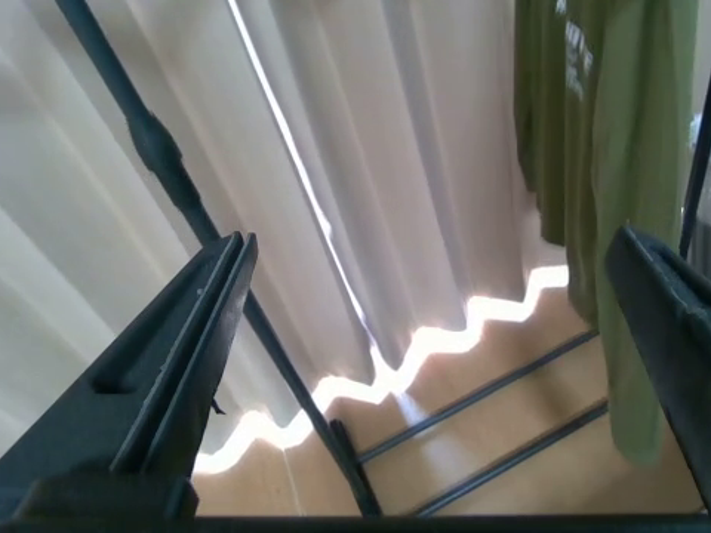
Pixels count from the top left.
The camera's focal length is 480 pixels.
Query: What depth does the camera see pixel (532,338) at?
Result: about 106.6 centimetres
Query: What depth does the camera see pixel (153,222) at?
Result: about 67.8 centimetres
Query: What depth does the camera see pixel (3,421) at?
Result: about 78.5 centimetres
